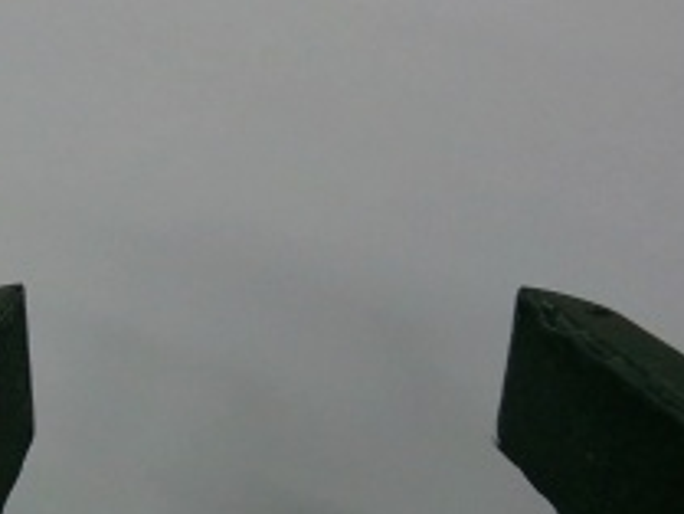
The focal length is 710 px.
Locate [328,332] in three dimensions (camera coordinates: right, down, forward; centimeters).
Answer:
(-0.3, 1.7, 16.1)

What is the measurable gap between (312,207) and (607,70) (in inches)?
5.25

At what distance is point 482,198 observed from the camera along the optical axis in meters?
0.204

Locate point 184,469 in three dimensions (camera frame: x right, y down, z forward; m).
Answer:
(-0.030, 0.040, 0.131)

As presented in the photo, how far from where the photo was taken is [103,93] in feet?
0.673

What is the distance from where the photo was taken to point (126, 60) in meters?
0.218

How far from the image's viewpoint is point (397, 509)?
0.446 ft

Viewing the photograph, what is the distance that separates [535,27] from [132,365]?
0.204 meters

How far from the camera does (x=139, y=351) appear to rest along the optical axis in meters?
0.146

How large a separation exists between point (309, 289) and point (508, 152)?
86mm

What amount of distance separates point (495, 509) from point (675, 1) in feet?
0.815

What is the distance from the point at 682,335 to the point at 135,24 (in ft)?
0.603

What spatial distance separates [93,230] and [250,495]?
0.077 meters

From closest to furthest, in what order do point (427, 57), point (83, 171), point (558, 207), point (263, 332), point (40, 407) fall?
point (40, 407), point (263, 332), point (83, 171), point (558, 207), point (427, 57)

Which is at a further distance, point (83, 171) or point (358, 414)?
point (83, 171)

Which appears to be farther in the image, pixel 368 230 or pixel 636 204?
pixel 636 204

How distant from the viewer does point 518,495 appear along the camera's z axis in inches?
5.66

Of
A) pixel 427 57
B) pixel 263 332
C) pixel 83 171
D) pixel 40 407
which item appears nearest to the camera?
pixel 40 407

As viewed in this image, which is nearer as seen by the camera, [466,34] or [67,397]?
[67,397]

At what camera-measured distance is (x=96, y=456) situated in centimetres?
12.8

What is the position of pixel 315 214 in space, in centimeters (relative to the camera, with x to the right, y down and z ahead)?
(-0.7, -1.1, 18.7)

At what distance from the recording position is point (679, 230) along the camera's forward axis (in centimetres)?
21.1

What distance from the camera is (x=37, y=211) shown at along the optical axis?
168mm
